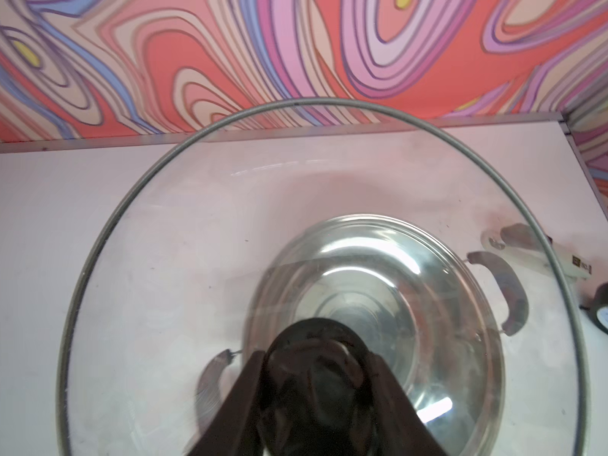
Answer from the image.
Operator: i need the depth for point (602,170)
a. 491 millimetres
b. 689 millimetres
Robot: a
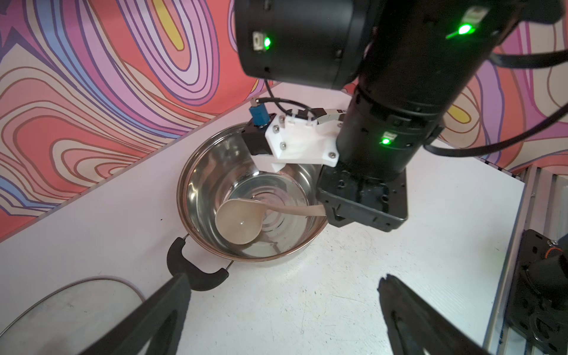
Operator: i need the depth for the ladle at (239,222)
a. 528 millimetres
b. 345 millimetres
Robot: b
